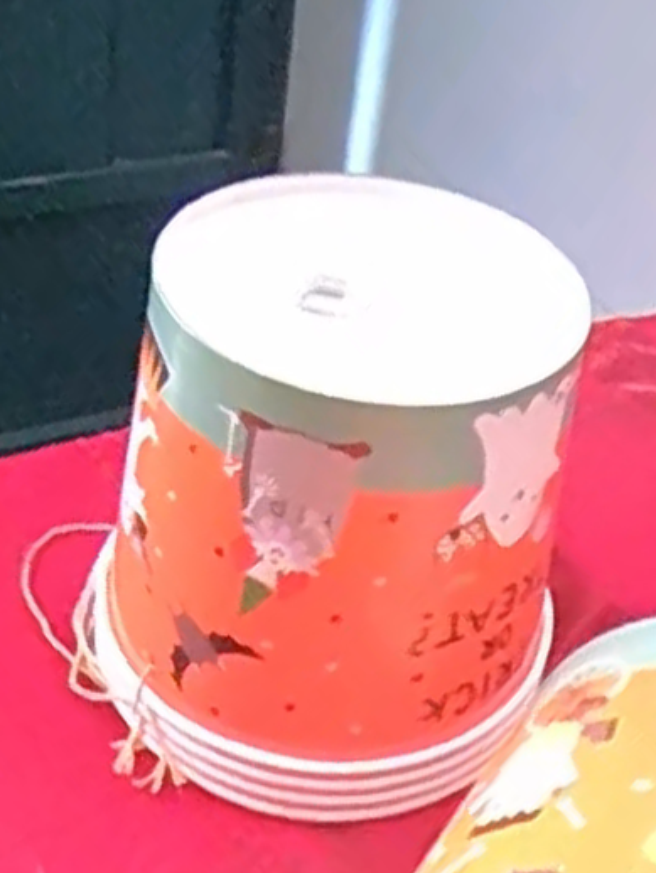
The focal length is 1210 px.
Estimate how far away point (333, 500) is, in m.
0.34
